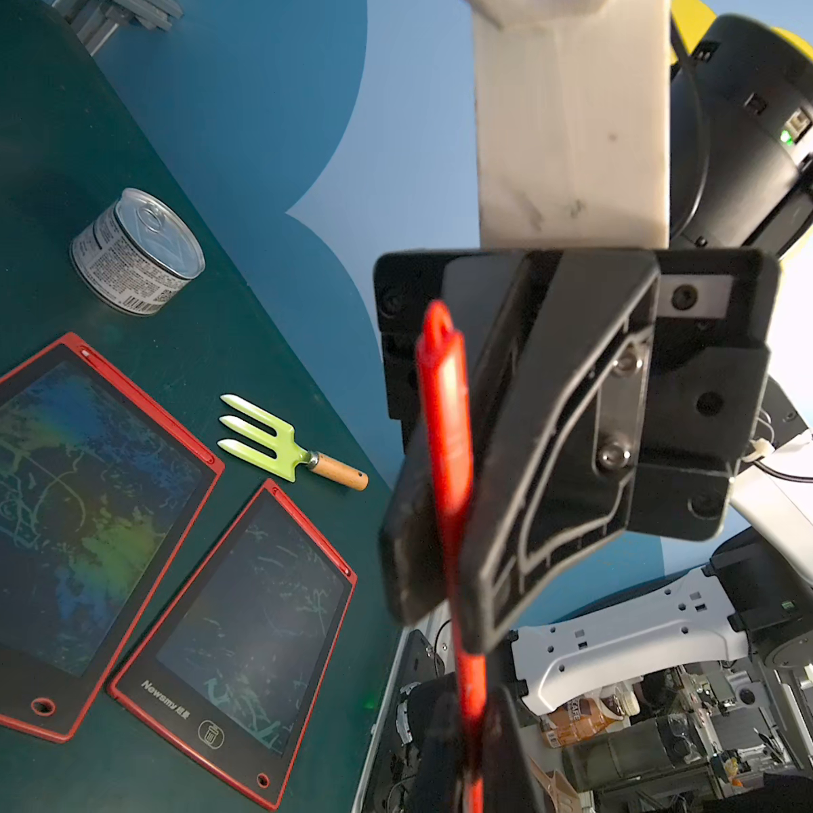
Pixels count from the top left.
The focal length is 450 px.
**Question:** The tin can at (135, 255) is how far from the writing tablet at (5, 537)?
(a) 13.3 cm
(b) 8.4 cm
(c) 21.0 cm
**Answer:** c

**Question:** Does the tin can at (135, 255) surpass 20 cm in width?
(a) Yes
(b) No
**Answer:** b

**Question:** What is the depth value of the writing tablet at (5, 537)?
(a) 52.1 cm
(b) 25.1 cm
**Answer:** b

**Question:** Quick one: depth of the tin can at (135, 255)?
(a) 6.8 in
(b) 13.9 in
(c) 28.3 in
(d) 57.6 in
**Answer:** b

